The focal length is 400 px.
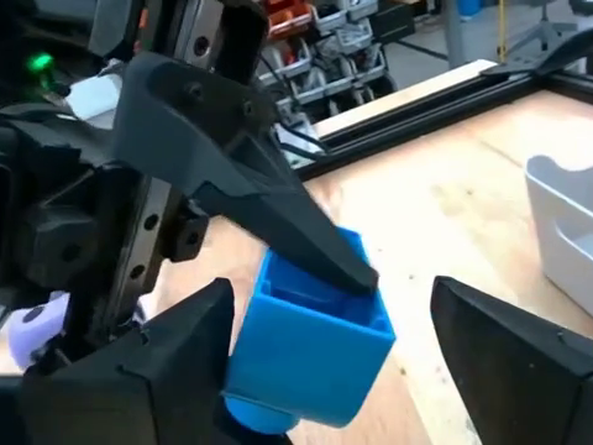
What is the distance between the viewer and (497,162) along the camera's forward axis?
1.321 feet

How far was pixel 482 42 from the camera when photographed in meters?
2.767

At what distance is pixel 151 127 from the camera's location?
0.105 meters

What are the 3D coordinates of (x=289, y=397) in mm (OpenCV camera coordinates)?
(-2, 42, 97)

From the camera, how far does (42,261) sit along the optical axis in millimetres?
117

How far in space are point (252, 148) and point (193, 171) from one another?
0.029 metres

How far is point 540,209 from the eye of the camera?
9.46 inches

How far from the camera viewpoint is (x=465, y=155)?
17.09 inches

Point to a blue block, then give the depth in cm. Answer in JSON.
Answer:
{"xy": [309, 331], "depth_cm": 8.9}

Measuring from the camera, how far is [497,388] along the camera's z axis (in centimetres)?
7.6

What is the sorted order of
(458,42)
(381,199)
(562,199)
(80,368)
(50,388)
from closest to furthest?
(50,388), (80,368), (562,199), (381,199), (458,42)

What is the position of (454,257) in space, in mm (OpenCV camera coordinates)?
(125, 28, 319)

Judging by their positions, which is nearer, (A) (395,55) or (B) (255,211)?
(B) (255,211)

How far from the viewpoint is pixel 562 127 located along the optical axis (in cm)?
41.1

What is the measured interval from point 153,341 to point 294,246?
0.148 feet

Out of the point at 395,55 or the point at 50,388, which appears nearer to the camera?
the point at 50,388

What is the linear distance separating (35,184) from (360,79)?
6.719 feet

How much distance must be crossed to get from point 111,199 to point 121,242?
0.018 m
